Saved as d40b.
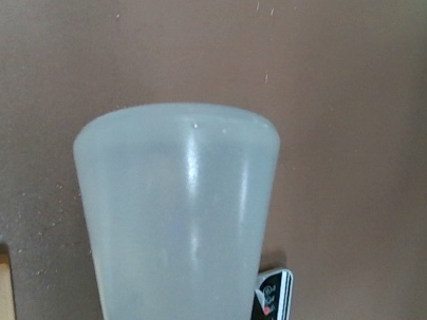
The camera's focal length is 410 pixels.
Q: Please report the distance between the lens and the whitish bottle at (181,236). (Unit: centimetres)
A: about 11.0 cm
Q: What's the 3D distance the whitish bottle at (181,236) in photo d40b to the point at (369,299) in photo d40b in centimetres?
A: about 62.0 cm
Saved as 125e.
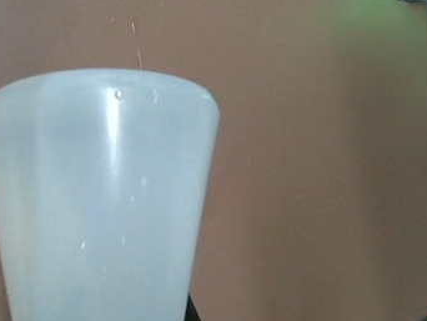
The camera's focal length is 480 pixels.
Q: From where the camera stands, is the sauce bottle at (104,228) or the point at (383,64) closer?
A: the sauce bottle at (104,228)
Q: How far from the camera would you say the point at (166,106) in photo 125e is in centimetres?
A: about 12.4 cm
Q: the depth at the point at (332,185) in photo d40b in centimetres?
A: about 51.1 cm
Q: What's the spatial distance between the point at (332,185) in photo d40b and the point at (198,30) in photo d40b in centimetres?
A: about 26.6 cm
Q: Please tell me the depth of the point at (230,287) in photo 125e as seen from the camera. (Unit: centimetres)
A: about 40.4 cm
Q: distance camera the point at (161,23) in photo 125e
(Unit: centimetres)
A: about 38.9 cm
